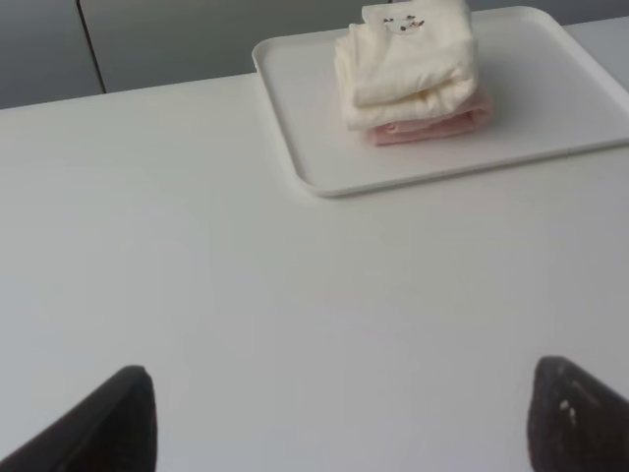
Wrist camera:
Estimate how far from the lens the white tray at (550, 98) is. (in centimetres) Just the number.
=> 66
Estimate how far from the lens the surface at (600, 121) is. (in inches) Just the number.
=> 25
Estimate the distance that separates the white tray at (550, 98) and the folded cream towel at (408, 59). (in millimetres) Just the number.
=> 206
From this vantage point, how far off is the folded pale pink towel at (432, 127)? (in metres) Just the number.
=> 0.60
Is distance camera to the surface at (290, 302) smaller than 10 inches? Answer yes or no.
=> No.
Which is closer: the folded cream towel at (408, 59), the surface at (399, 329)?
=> surface at (399, 329)
